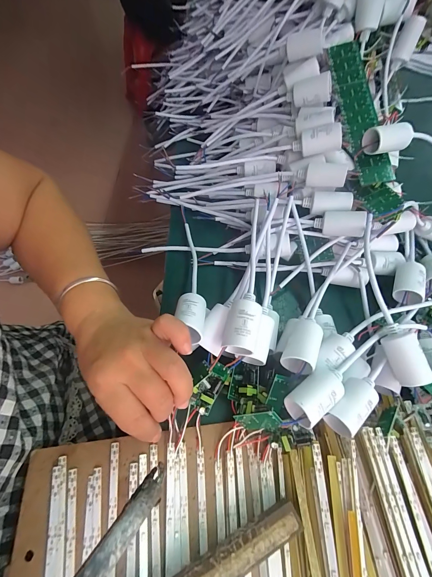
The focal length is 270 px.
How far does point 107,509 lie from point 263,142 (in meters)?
0.431

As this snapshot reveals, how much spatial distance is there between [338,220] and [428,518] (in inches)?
10.40

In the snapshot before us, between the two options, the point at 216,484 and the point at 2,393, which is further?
the point at 216,484

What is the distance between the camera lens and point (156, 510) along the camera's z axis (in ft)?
0.686

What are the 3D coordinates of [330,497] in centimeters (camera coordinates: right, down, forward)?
(8.6, 15.7, 20.4)

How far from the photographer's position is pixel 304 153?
0.328m

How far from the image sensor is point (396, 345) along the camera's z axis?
0.238 metres

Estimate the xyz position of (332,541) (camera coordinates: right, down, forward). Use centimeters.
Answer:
(8.3, 17.9, 19.2)

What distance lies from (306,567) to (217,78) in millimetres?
642

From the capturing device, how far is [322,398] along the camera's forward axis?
0.209m

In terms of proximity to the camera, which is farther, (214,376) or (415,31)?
(415,31)

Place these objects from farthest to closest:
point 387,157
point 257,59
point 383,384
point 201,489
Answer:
point 257,59
point 387,157
point 383,384
point 201,489

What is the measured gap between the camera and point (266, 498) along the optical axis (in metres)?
0.218

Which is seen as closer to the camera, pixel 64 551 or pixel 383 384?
pixel 64 551

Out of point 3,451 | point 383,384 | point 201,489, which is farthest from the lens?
point 383,384

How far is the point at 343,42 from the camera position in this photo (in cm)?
35.8

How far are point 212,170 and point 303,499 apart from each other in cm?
39.5

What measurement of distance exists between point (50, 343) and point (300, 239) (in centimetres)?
32.4

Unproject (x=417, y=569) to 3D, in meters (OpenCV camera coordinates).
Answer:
(0.133, 0.184, 0.178)

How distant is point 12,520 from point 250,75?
633 millimetres

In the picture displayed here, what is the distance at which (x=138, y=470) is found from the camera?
8.71 inches

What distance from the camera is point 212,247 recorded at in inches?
13.45

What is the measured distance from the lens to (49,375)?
0.905 feet
